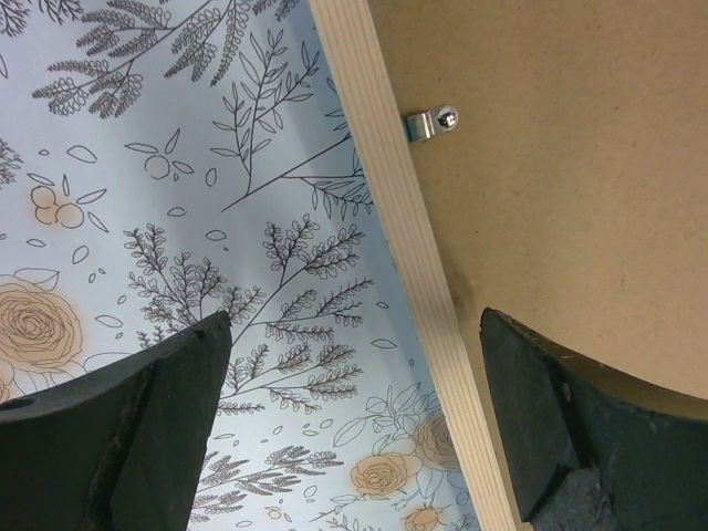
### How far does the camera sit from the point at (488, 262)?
About 15.1 centimetres.

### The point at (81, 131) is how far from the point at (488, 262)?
It comes to 14.2 centimetres.

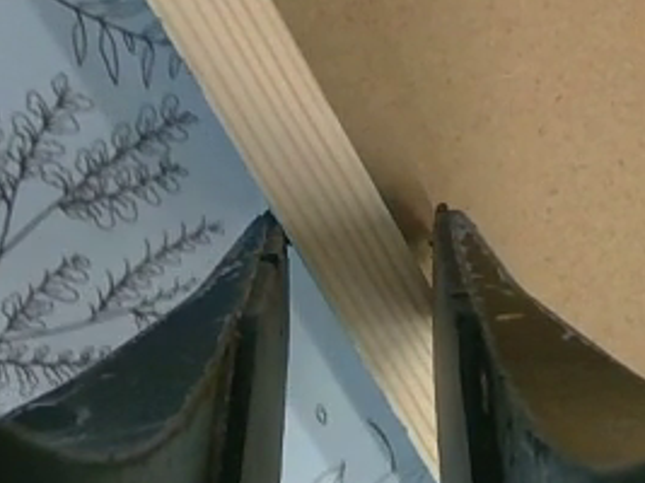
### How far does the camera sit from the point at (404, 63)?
About 14.6 centimetres.

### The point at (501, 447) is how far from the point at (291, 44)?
It comes to 7.4 centimetres.

